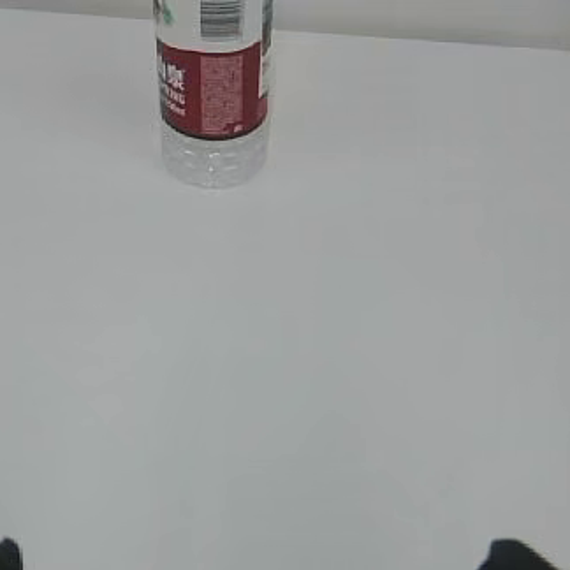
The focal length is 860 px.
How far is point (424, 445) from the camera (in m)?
0.405
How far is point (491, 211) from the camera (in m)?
0.509
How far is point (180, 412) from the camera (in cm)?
41.3
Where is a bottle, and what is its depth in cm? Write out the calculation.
Position in the image: (215, 43)
Edge pixels: (160, 94), (268, 94)
Span in pixels = 268 - 160 = 108 px
Real span ~ 5.8 cm
Depth = focal length * real span / span in pixels = 860 * 5.8 / 108 = 46.2 cm
